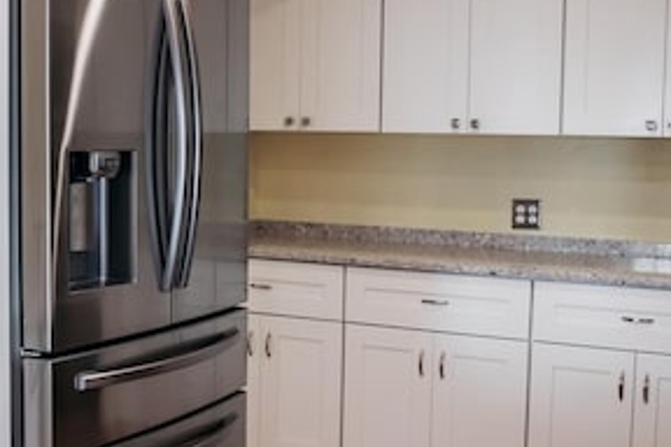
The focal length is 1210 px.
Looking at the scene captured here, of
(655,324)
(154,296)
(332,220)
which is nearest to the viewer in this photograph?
(154,296)

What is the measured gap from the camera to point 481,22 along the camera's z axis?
15.0 ft

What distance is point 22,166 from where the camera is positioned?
2.66m

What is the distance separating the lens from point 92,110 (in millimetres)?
2728

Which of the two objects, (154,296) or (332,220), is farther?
(332,220)

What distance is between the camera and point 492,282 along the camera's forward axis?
4.26 m

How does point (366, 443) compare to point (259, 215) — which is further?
point (259, 215)

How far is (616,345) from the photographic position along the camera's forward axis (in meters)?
4.11

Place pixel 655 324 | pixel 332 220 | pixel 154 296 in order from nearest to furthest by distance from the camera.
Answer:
1. pixel 154 296
2. pixel 655 324
3. pixel 332 220

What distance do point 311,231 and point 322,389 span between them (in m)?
0.89

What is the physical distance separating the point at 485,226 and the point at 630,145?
627 mm

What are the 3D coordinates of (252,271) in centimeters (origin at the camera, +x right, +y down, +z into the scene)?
(-32, 18, 460)

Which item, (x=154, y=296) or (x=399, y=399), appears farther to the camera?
(x=399, y=399)

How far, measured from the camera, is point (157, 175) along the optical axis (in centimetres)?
294

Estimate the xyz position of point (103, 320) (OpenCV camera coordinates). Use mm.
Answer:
(-546, 229, 2806)

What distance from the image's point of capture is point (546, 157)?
15.7ft

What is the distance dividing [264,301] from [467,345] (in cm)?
79

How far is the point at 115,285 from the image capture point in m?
2.85

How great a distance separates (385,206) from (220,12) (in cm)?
197

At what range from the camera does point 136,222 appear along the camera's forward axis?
9.53 ft

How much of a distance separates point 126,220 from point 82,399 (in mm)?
451

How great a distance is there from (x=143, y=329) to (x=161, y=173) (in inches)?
15.3

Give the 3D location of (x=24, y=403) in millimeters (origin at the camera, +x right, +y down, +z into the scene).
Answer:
(-710, 414, 2696)
